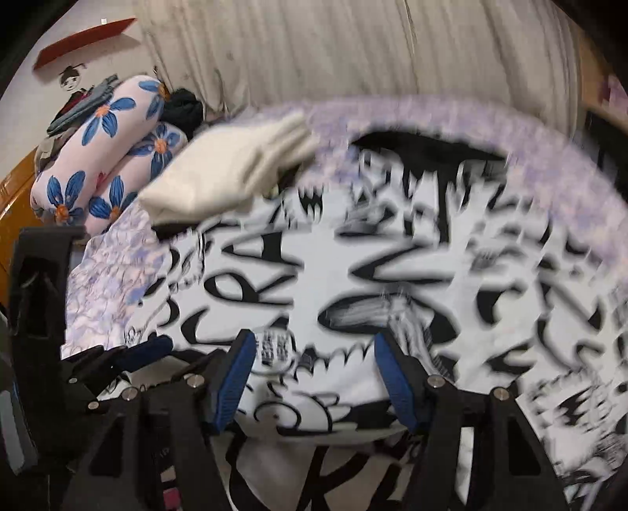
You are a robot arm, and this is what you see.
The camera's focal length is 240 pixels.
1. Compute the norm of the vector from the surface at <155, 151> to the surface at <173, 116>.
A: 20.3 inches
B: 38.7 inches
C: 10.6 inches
C
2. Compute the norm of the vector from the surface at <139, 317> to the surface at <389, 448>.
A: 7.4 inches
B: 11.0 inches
B
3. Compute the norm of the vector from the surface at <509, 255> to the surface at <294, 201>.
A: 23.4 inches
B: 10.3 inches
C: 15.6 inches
B
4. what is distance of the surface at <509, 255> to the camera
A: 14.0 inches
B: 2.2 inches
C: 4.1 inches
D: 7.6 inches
D
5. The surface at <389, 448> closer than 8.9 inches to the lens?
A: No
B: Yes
B
